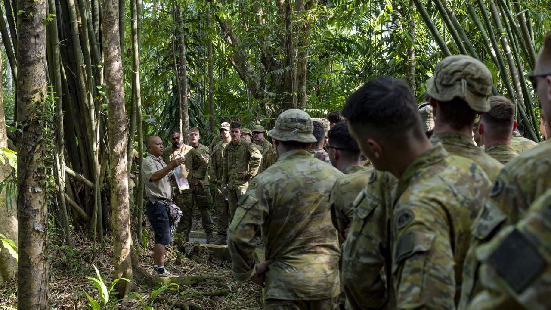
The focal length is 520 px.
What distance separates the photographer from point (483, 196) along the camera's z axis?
1669mm

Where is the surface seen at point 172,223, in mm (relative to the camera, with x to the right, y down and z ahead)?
(-1344, 899, 6754)

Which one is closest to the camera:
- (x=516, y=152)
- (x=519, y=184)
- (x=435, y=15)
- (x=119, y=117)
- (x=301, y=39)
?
(x=519, y=184)

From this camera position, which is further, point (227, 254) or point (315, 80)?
point (315, 80)

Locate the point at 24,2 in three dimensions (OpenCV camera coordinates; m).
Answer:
(-1.89, -1.14, 3.87)

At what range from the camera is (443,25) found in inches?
294

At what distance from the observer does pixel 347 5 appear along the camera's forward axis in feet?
28.3

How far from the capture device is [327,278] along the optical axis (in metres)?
3.17

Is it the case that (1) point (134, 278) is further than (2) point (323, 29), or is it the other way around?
(2) point (323, 29)

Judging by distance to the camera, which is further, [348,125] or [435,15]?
[435,15]

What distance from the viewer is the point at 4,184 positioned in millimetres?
4375

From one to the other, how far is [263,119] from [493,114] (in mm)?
7597

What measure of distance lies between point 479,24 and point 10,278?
17.2 feet

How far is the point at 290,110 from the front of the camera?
11.4 feet

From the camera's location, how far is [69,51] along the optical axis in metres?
6.48

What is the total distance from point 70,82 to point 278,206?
14.5ft

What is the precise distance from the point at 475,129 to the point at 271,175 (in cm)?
205

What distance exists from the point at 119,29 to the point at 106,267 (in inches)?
114

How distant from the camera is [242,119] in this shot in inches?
485

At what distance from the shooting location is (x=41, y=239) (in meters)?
4.05

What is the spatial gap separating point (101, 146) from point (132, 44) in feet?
4.28

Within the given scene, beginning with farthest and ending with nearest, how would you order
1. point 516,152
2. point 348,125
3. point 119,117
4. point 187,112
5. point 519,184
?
point 187,112
point 119,117
point 516,152
point 348,125
point 519,184

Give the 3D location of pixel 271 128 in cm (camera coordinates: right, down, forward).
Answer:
(-8, -53, 1014)
